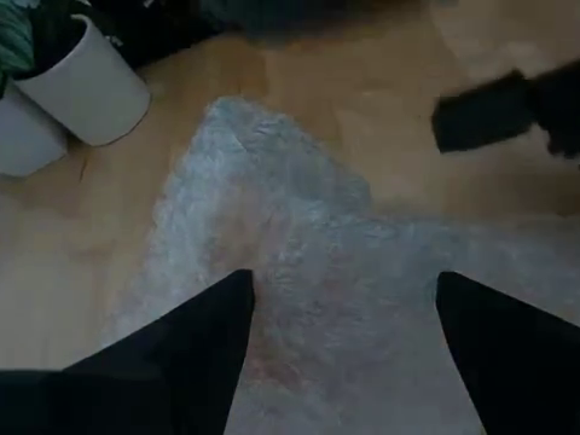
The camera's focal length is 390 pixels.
For my depth test, please say which of point column 568, row 299 and point column 129, row 82 is the farther object. point column 129, row 82
Need depth of point column 21, row 50 from the camera. Report lengths in millimetres. 269
is point column 358, row 32 behind point column 485, row 272 depth-wise Yes.
Is point column 21, row 260 in excess of 100 millimeters from the lens? Yes.
What's the z-distance of point column 469, row 120 from the camera? Report lengths in millimetres. 155
Can you estimate how far point column 129, row 82 is from point column 469, row 120? Report lengths in millimetres. 267
